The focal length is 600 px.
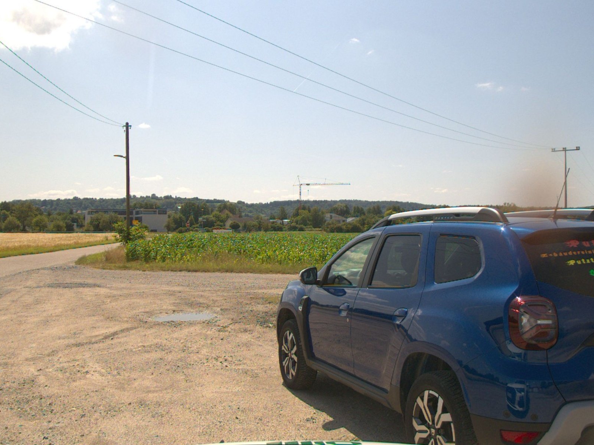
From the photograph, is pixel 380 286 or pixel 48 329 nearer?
pixel 380 286

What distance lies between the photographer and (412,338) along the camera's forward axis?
4.02m

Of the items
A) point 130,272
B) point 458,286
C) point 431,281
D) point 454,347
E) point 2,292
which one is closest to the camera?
point 454,347

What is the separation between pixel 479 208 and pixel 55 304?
10.4m

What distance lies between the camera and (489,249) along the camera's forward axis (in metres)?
3.53

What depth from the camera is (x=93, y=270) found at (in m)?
21.5

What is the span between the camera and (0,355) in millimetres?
7419

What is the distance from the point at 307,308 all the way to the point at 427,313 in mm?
2070

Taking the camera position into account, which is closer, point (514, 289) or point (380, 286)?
point (514, 289)

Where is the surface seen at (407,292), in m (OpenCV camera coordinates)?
(0.78, 0.47, 4.23)

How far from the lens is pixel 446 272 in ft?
13.3

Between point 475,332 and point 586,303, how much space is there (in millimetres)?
586

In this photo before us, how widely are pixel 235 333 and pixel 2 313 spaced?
486 cm

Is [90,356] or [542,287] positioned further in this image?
[90,356]

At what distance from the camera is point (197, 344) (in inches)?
328

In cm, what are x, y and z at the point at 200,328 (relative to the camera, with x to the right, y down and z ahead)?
(-154, 160, 953)

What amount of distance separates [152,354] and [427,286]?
4.59m

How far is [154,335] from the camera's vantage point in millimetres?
8943

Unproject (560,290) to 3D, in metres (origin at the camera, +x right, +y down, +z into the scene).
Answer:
(1.39, 0.34, 3.19)

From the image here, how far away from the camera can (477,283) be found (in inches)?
141

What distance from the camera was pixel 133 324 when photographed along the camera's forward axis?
981cm

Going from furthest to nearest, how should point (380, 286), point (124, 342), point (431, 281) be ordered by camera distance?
point (124, 342)
point (380, 286)
point (431, 281)

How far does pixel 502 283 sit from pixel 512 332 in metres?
0.29
